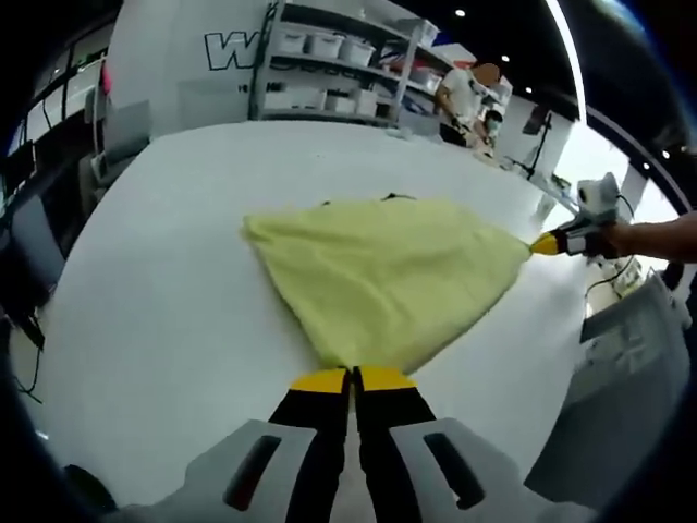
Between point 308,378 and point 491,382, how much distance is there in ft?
0.508

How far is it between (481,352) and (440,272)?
0.288 ft

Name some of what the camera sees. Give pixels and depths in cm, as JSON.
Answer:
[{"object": "white table", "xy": [163, 294], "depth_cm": 15.1}, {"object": "yellow garment", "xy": [387, 278], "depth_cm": 19.3}]

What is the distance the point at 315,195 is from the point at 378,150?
1.364 ft

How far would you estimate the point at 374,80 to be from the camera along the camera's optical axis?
2.415 metres

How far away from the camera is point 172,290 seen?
0.516 feet

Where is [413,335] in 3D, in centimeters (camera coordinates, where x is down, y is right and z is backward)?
(5.2, 4.3, -15.5)

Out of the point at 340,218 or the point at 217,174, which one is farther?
the point at 217,174

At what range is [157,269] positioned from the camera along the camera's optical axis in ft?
0.547

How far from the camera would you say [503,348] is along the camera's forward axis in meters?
0.178

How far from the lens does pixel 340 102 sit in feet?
6.610

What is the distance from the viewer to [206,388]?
0.363 feet

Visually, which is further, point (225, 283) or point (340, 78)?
point (340, 78)

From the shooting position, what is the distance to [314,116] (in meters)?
2.208

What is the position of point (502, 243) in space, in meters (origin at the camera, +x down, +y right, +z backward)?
(-0.027, 0.226, -0.296)

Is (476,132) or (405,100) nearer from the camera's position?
(476,132)

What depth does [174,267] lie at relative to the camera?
0.175m

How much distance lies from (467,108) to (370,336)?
1.963m
